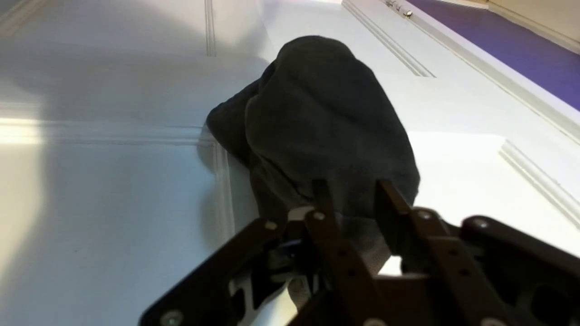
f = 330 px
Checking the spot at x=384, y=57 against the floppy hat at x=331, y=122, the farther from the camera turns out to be the spot at x=384, y=57.
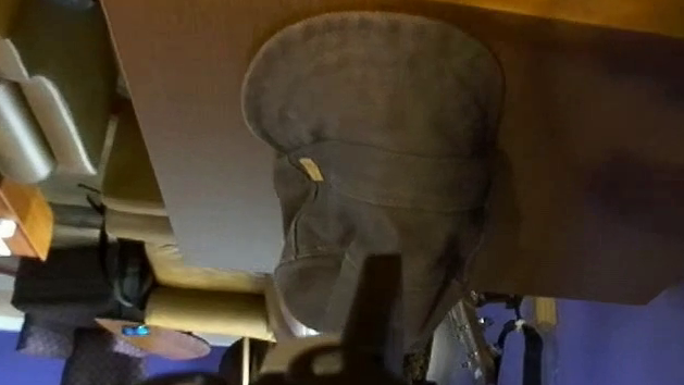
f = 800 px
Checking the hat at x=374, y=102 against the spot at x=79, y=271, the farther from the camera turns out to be the spot at x=79, y=271.
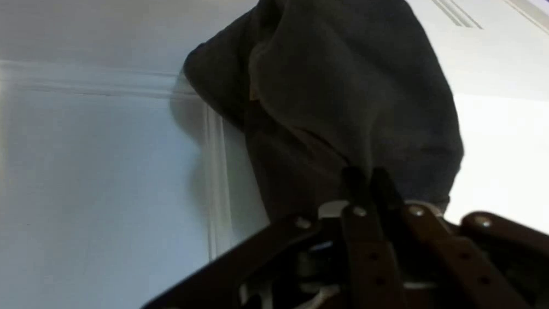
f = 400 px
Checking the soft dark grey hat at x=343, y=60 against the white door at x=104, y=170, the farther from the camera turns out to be the white door.
